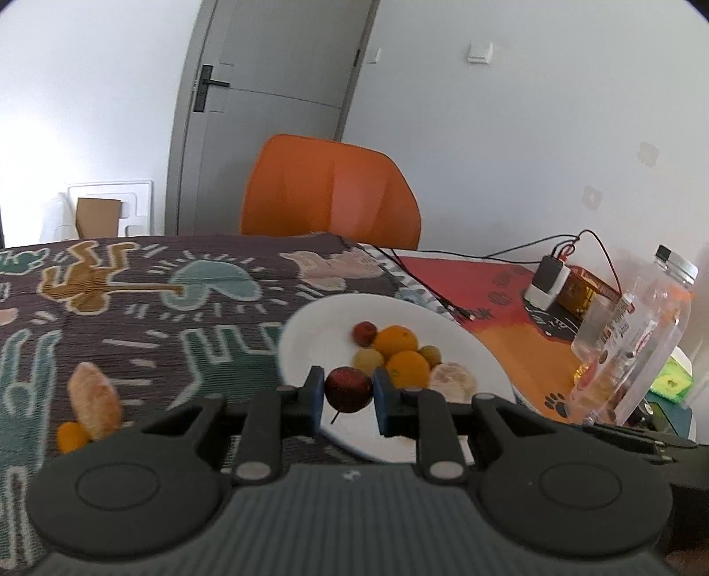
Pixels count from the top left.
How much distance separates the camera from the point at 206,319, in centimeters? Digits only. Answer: 30.0
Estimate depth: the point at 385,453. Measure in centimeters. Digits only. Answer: 18.8
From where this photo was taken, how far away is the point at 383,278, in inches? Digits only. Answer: 18.0
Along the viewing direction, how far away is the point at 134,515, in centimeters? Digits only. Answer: 3.9
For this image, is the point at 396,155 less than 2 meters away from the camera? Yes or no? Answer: yes
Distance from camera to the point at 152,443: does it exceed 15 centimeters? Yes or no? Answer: no
